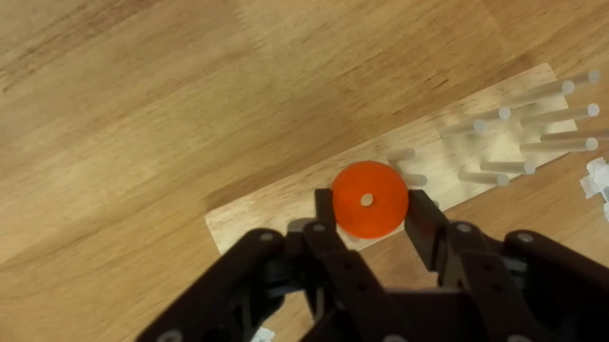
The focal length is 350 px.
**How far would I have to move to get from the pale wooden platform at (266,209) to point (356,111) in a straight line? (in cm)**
Approx. 8 cm.

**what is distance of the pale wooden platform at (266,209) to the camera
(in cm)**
Approx. 19 cm.

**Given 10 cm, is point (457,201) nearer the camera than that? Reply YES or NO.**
NO.

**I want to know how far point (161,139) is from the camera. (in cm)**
Approx. 20 cm.

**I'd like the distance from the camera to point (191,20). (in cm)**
Approx. 20 cm.

